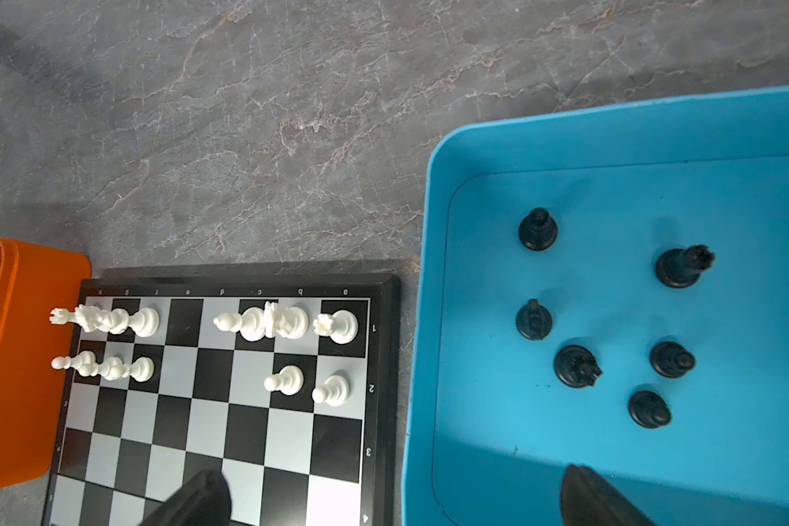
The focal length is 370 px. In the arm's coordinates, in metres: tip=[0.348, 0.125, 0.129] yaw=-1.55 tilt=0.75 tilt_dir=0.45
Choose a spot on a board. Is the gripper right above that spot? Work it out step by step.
Board: at (304, 457)
Where the gripper would land: (466, 417)
Gap right in the picture ≈ -0.092 m
Gap up in the picture ≈ -0.023 m
Picture right, in the arm's axes = (cos(yaw), sin(yaw)) = (cos(-1.55), sin(-1.55)) = (0.021, -1.000)
Picture up, in the arm's axes = (-sin(yaw), cos(yaw)) = (1.000, 0.021)
Move = gap right × picture right + gap up × picture up = -0.092 × (0.021, -1.000) + (-0.023) × (1.000, 0.021) = (-0.025, 0.092) m
New position = tip + move = (0.348, 0.125) + (-0.025, 0.092) = (0.323, 0.217) m
Length of the move = √((-0.025)² + 0.092²) = 0.095 m
Lined up (within 0.02 m)? 0.095 ≥ 0.02, so no
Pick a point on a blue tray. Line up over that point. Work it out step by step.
Blue tray: at (784, 473)
Where the gripper would land: (466, 417)
Gap right in the picture ≈ 0.132 m
Gap up in the picture ≈ -0.016 m
Picture right, in the arm's axes = (cos(yaw), sin(yaw)) = (cos(-1.55), sin(-1.55)) = (0.021, -1.000)
Picture up, in the arm's axes = (-sin(yaw), cos(yaw)) = (1.000, 0.021)
Move = gap right × picture right + gap up × picture up = 0.132 × (0.021, -1.000) + (-0.016) × (1.000, 0.021) = (-0.013, -0.132) m
New position = tip + move = (0.348, 0.125) + (-0.013, -0.132) = (0.335, -0.007) m
Length of the move = √((-0.013)² + (-0.132)²) = 0.133 m
Already lined up (within 0.02 m)? 0.133 ≥ 0.02, so no
